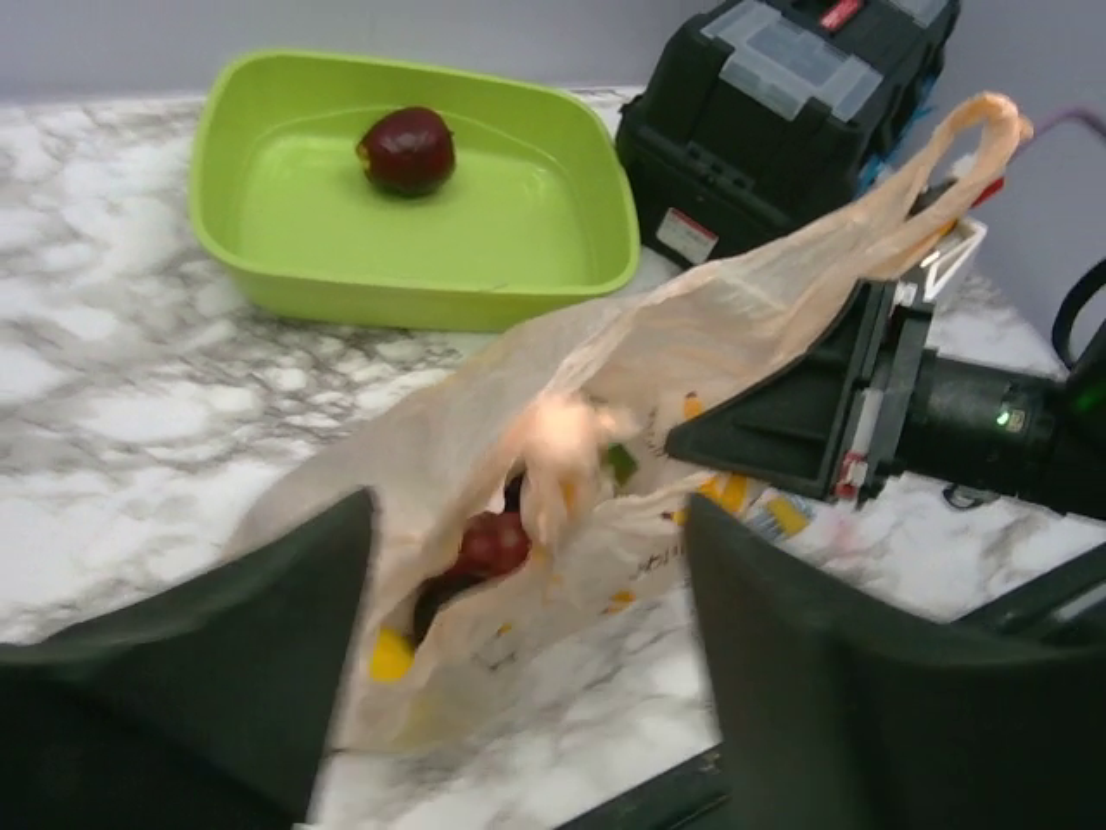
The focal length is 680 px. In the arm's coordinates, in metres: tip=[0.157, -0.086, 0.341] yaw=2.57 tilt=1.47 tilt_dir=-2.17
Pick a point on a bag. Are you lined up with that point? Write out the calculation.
Bag: pixel (750, 324)
Going straight down, the gripper lands at: (422, 734)
Gap right in the picture: about 0.113 m
Gap up in the picture: about 0.138 m
Picture right, in the arm's axes = (cos(yaw), sin(yaw)) = (cos(2.57), sin(2.57)) = (-0.841, 0.541)
Picture up, in the arm's axes = (-sin(yaw), cos(yaw)) = (-0.541, -0.841)
Move = gap right * picture right + gap up * picture up = 0.113 * (-0.841, 0.541) + 0.138 * (-0.541, -0.841) = (-0.170, -0.055) m
New position = tip + move = (0.157, -0.086) + (-0.170, -0.055) = (-0.013, -0.141) m
Length of the move = sqrt((-0.170)^2 + (-0.055)^2) = 0.179 m
Lined up (within 0.02 m)? 0.179 >= 0.02, so no
